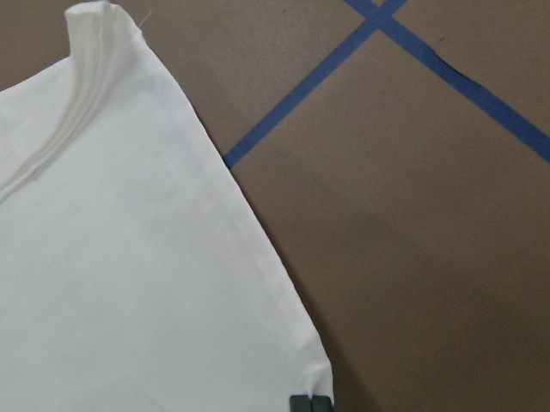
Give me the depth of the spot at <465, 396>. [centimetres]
18.5
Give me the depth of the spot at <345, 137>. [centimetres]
22.8
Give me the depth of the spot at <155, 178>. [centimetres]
25.6
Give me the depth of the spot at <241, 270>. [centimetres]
22.6
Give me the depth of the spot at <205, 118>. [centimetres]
25.9
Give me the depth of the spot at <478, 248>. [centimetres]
19.6
